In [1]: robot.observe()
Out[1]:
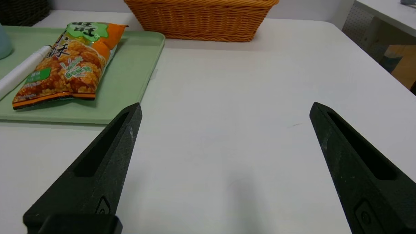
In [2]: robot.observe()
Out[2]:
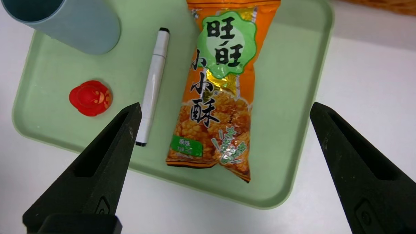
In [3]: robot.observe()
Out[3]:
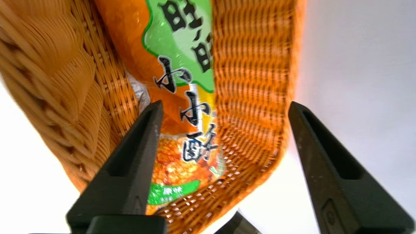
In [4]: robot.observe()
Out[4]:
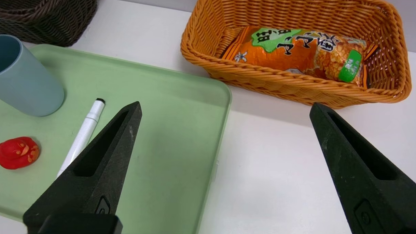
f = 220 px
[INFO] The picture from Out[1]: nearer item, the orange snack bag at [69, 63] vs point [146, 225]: point [146, 225]
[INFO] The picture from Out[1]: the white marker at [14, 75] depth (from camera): 31.0 cm
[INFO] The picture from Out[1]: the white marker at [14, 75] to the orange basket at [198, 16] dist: 30.5 cm
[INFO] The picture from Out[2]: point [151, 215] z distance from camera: 28.3 cm
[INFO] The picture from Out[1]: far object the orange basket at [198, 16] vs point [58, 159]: the orange basket at [198, 16]
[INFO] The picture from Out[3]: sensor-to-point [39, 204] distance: 18.6 cm
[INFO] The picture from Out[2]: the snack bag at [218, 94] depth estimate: 22.9 cm
